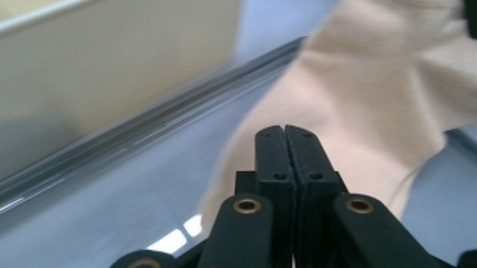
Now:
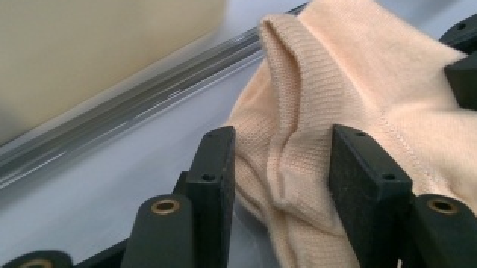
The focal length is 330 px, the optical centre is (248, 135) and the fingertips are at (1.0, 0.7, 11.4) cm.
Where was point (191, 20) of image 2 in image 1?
[210, 52]
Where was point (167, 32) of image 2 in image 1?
[192, 61]
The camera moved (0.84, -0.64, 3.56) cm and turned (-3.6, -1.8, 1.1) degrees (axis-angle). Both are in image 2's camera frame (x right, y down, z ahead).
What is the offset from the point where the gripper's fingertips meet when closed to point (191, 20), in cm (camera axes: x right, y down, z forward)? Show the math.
Match in image 1: (210, 52)
Lens distortion: small
With the camera's turn undone = (210, 52) rotated by (3.6, 1.8, -1.1) degrees = (218, 31)
Disparity in x = 218 − 191 = 27 px
Pixels from centre = 218 − 248 = -30 px
Depth = (focal length × move right − pixels from centre × move ahead) / disparity = (330 × 0.84 − (-30) × 3.56) / 27 = (277.2 − (-106.8)) / 27 = 384 / 27 = 14.2 cm
Right of the camera = (x − centre x) × depth / focal length = (191 − 248) × 14.2 / 330 = -2.5 cm
Down from the camera = (y − centre y) × depth / focal length = (20 − 135) × 14.2 / 330 = -4.9 cm
Offset = (right, down, depth) − fingertips = (-2.5, -4.9, 14.2) − (1.0, 0.7, 11.4) = (-3.5, -5.6, 2.8) cm
Between the fingers? no
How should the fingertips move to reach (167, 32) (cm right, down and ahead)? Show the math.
Match in image 1: (192, 61)
Lens distortion: small
With the camera's turn undone = (192, 61) rotated by (3.6, 1.8, -1.1) degrees = (200, 40)
Disparity in x = 200 − 167 = 33 px
Pixels from centre = 200 − 248 = -48 px
Depth = (focal length × move right − pixels from centre × move ahead) / disparity = (330 × 0.84 − (-48) × 3.56) / 33 = (277.2 − (-170.88)) / 33 = 448.08 / 33 = 13.6 cm
Right of the camera = (x − centre x) × depth / focal length = (167 − 248) × 13.6 / 330 = -3.3 cm
Down from the camera = (y − centre y) × depth / focal length = (32 − 135) × 13.6 / 330 = -4.2 cm
Offset = (right, down, depth) − fingertips = (-3.3, -4.2, 13.6) − (1.0, 0.7, 11.4) = (-4.3, -4.9, 2.2) cm
Between the fingers? no
